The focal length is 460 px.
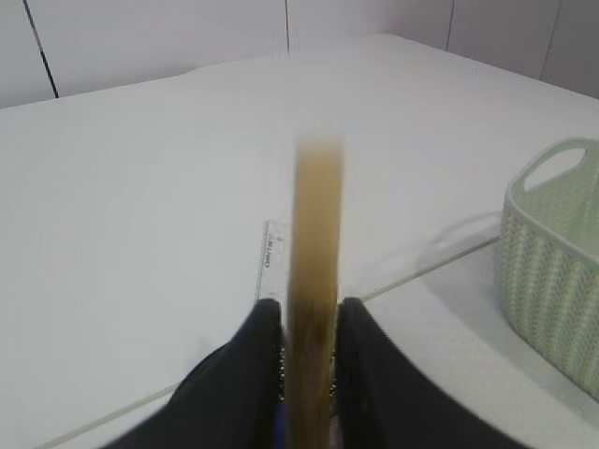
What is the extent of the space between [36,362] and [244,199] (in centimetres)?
21.6

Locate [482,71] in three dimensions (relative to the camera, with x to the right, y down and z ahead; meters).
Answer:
(0.284, -0.215, 0.724)

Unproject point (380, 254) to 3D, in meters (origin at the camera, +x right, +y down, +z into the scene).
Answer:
(0.064, 0.037, 0.368)

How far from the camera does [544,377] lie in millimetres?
271

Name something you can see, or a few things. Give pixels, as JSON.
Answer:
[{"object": "clear ruler", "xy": [271, 262]}]

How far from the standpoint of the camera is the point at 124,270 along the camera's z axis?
364mm

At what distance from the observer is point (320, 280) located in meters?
0.102

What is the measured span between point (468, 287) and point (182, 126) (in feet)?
1.336

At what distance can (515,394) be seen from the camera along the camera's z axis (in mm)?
262

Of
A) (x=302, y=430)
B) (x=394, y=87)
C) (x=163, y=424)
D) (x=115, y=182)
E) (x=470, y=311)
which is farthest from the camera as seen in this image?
(x=394, y=87)

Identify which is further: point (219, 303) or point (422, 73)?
point (422, 73)

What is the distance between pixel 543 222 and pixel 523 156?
0.200 metres

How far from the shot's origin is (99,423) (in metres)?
0.258

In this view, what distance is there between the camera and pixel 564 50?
117.2 cm

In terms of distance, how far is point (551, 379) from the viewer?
269mm

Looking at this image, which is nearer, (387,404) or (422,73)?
(387,404)

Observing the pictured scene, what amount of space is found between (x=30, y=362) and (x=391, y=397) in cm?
29.5

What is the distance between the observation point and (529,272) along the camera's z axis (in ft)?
0.856
